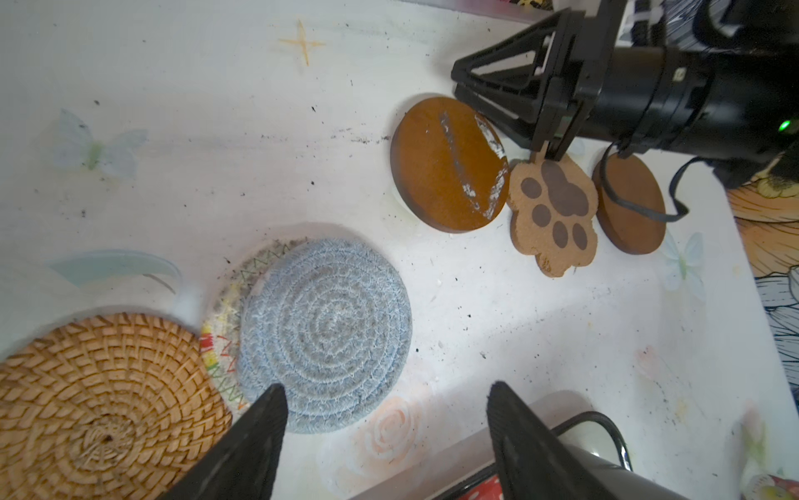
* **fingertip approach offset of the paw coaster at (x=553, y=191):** 20.2 cm.
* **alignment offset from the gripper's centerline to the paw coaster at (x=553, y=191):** 16.4 cm to the right, 0.5 cm up.
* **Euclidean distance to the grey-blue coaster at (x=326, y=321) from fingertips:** 8.7 cm.
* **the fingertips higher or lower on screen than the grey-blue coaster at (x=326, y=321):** Lower.
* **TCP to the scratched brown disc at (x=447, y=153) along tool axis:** 17.5 cm.
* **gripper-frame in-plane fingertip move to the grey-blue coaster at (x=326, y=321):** 3.7 cm to the left, 3.1 cm down.
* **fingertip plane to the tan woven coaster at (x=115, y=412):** 2.9 cm.
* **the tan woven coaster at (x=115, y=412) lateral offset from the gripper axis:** 13.5 cm to the left.
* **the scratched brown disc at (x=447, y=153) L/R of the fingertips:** Right.
